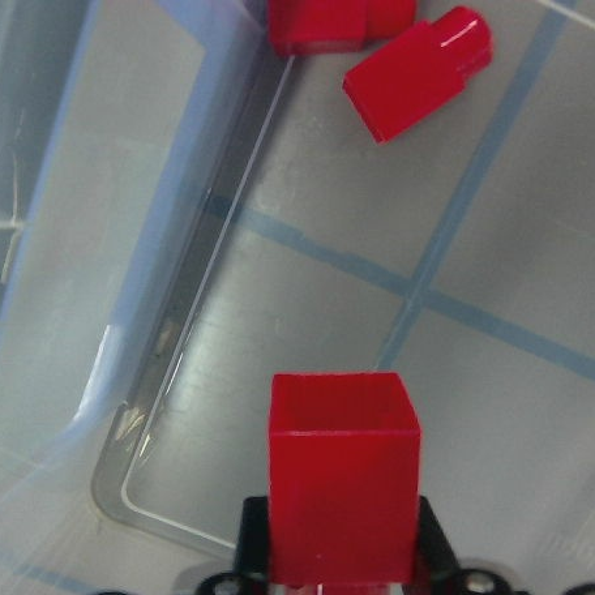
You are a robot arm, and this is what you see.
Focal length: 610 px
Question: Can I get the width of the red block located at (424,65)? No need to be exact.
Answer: 0.03 m.

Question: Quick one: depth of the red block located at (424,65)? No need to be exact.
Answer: 0.23 m.

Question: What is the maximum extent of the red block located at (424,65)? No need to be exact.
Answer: 0.06 m.

